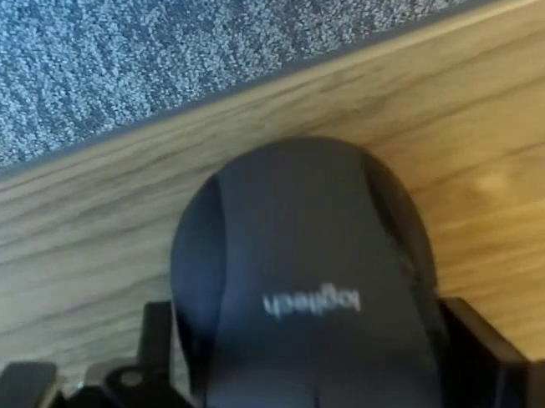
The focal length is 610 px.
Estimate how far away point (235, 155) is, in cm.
16.7
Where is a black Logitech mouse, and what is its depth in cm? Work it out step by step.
Pixel: (311, 324)
Endpoints: (178, 330), (436, 288)
Apparent size = sqrt((436 - 178)^2 + (330 - 288)^2) = 261 px
Physical size ≈ 6.0 cm
Distance = focal length * physical size / apparent size = 610 * 6.0 / 261 = 14.0 cm
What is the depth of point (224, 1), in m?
0.847
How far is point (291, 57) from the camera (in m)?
0.867
